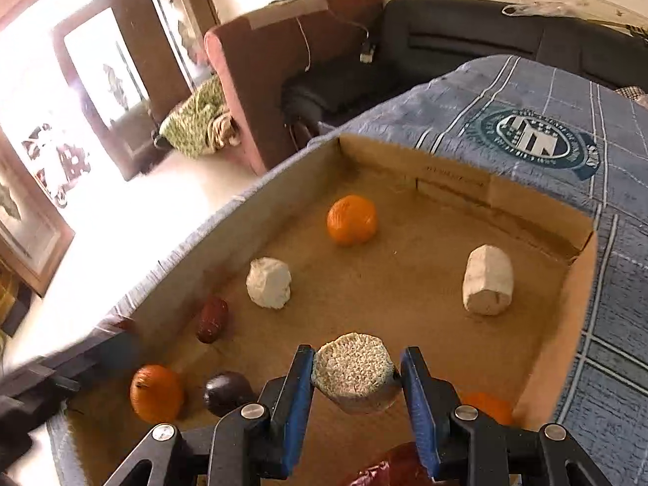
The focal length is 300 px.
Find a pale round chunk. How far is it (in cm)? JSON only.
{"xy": [353, 374], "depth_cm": 10.6}
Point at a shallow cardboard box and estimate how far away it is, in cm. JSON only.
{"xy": [558, 211], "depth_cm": 14.7}
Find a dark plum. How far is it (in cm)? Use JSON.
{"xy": [227, 391], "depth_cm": 13.2}
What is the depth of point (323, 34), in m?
1.096
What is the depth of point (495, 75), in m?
0.354
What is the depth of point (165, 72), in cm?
196.3
